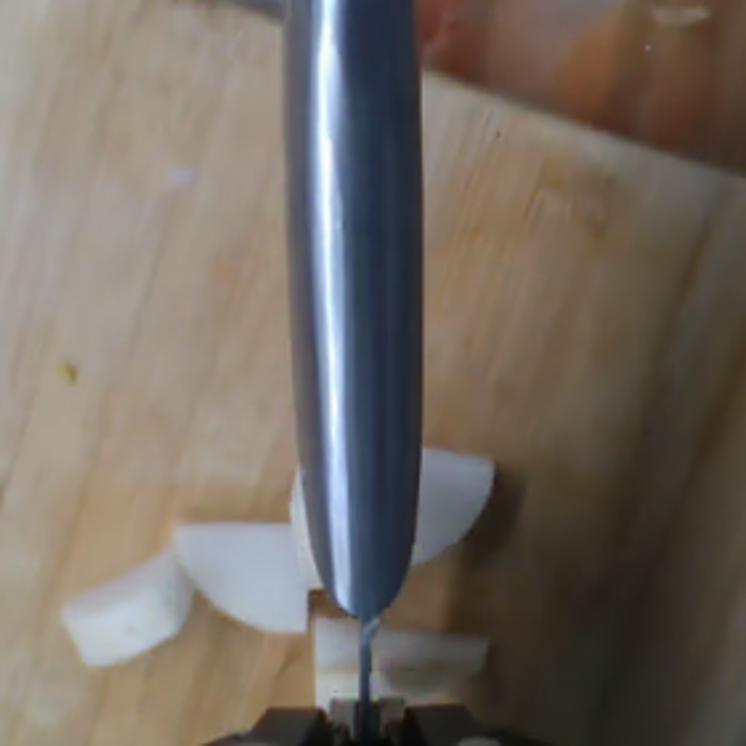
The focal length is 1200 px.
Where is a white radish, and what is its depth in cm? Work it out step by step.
Position in the image: (128, 614)
Edge pixels: (76, 642), (189, 583)
Span in pixels = √((189 - 76)² + (642 - 583)²) = 127 px
Physical span ≈ 3.1 cm
Depth = focal length · physical span / span in pixels = 1200 · 3.1 / 127 = 29.3 cm
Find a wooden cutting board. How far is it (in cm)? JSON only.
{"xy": [678, 317], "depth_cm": 28.4}
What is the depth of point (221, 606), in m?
0.288
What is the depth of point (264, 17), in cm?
27.7
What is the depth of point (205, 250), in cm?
28.6
